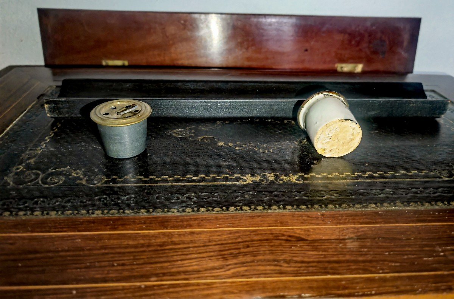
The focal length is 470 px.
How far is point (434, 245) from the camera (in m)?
0.32
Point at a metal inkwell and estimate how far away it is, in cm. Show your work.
Position in the image: (122, 126)
Opposite edges: (115, 99), (129, 157)
Size in pixels = sqrt((129 - 115)^2 + (157 - 99)^2) = 60 px
Real size: about 4.7 cm
Distance from the camera = focal length * real size / size in pixels = 470 * 4.7 / 60 = 36.8 cm
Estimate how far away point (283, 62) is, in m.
0.53
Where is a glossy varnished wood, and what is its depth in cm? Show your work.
Position in the image: (229, 41)
Opposite edges: (41, 33), (414, 44)
Size in pixels = sqrt((414 - 41)^2 + (44 - 33)^2) = 373 px
Real size: about 41.4 cm
Distance from the camera = focal length * real size / size in pixels = 470 * 41.4 / 373 = 52.2 cm
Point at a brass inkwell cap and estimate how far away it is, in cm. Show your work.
Position in the image: (120, 112)
Opposite edges: (90, 115), (150, 110)
Size in pixels = sqrt((150 - 90)^2 + (115 - 110)^2) = 60 px
Real size: about 4.8 cm
Distance from the camera = focal length * real size / size in pixels = 470 * 4.8 / 60 = 37.6 cm
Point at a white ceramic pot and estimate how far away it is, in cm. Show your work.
Position in the image: (329, 124)
Opposite edges: (310, 96), (349, 152)
Size in pixels = sqrt((349 - 310)^2 + (152 - 96)^2) = 68 px
Real size: about 5.5 cm
Distance from the camera = focal length * real size / size in pixels = 470 * 5.5 / 68 = 38.0 cm
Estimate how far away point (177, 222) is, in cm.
32.7
